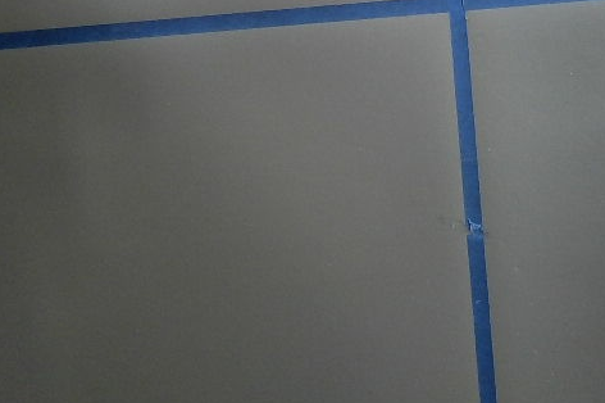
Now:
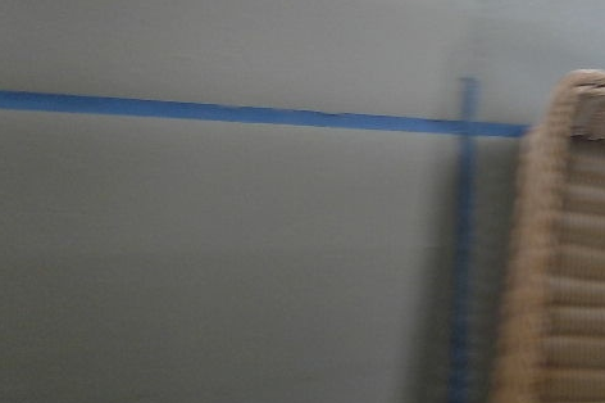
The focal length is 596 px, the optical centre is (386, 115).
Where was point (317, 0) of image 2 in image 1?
out of view
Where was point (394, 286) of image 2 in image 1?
out of view
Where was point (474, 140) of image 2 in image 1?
out of view
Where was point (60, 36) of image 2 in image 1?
out of view
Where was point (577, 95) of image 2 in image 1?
out of view
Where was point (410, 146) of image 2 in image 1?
out of view
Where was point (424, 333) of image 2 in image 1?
out of view
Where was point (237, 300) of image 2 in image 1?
out of view
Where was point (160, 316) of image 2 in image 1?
out of view
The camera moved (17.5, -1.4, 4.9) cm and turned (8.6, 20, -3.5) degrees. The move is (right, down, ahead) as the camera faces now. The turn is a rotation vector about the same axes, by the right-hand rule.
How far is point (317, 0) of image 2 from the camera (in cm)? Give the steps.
Match in image 1: out of view, so can't triangulate
Estimated depth ≈ 38.8 cm
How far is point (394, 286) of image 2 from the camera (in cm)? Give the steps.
Match in image 1: out of view, so can't triangulate
Estimated depth ≈ 38.2 cm
